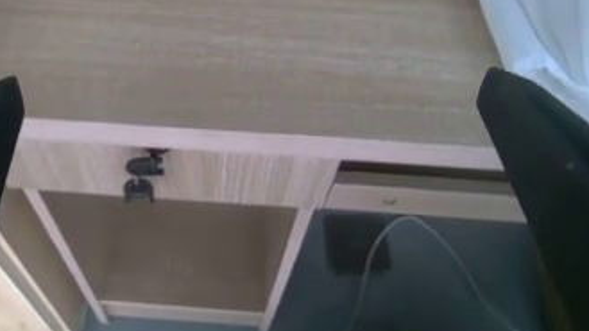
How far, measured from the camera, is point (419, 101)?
434 mm

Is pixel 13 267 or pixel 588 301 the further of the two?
pixel 13 267

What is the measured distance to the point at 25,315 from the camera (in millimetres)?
771

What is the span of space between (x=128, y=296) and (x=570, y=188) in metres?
0.878

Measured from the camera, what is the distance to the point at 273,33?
0.447 meters

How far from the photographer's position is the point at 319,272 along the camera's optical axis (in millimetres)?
1090

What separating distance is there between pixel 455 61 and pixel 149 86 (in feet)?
0.739

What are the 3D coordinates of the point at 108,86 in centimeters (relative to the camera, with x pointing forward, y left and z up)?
(40.0, 13.1, 5.5)

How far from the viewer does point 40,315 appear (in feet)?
2.529

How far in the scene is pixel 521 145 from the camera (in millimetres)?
121

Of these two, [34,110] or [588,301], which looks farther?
[34,110]

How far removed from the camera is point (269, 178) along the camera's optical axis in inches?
19.03

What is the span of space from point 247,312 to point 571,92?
640 millimetres

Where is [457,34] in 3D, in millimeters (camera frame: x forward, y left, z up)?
(472, -121, 100)

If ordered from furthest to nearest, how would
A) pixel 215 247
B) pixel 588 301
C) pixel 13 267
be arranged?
pixel 215 247 > pixel 13 267 > pixel 588 301

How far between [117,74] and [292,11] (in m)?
0.146

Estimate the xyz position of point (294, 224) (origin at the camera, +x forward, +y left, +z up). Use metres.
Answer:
(0.620, 0.003, -0.060)

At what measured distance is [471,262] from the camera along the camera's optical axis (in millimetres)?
1148

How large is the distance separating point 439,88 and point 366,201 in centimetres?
13.1

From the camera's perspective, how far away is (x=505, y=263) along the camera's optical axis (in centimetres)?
115.6

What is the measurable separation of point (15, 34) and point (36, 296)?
442 mm

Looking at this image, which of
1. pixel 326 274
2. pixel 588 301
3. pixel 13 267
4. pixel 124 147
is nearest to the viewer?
pixel 588 301

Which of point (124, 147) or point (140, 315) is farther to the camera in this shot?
point (140, 315)
